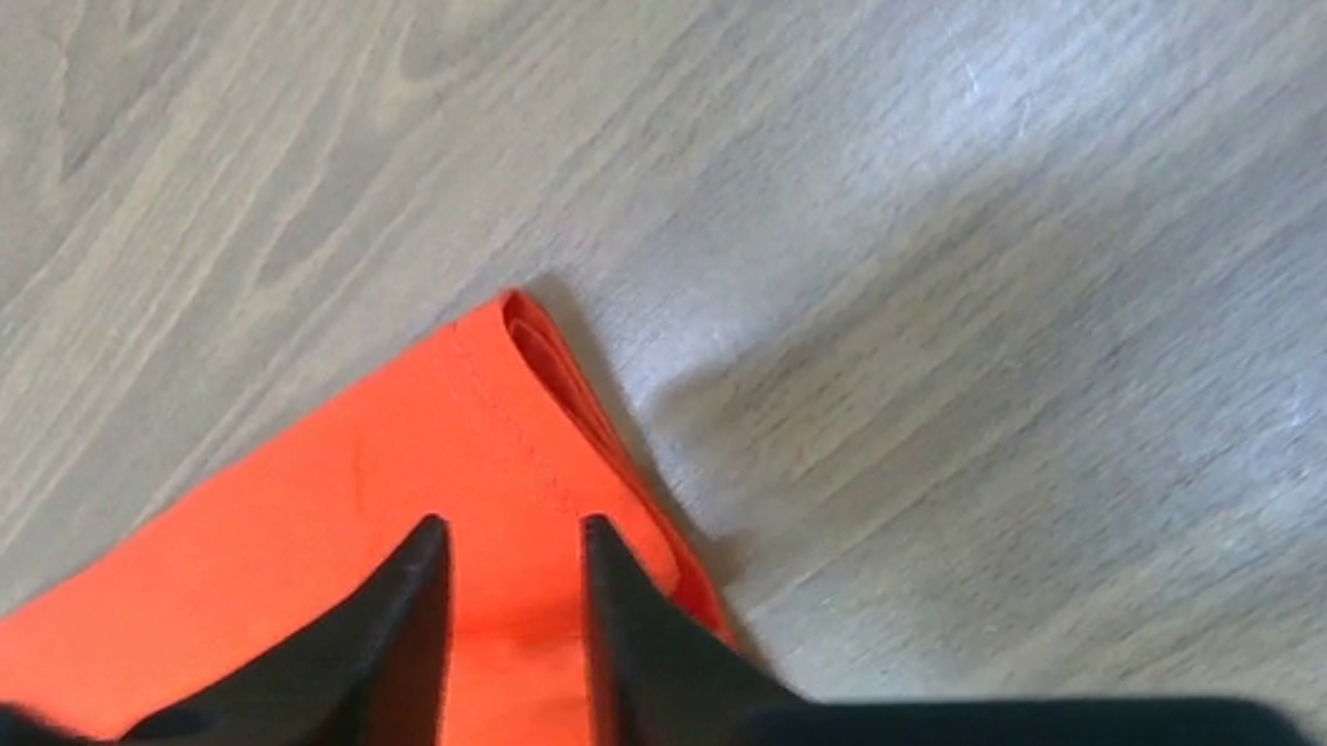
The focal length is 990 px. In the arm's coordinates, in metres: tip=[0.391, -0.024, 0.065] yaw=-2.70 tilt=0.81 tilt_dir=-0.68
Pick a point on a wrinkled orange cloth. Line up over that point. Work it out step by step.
Wrinkled orange cloth: at (481, 431)
Going straight down, the gripper lands at: (609, 484)
Error right in the image ≈ -0.026 m
Error up in the image ≈ 0.009 m
Image right, in the arm's axes = (cos(yaw), sin(yaw)) = (cos(-2.70), sin(-2.70)) = (-0.904, -0.427)
Image up, in the arm's axes = (-sin(yaw), cos(yaw)) = (0.427, -0.904)
Move = error right × image right + error up × image up = -0.026 × (-0.904, -0.427) + 0.009 × (0.427, -0.904) = (0.027, 0.003) m
Target = tip + move = (0.391, -0.024) + (0.027, 0.003) = (0.418, -0.021) m
Distance to move = √(0.027² + 0.003²) = 0.027 m
Lined up before the move (within 0.02 m)? 0.027 ≥ 0.02, so no
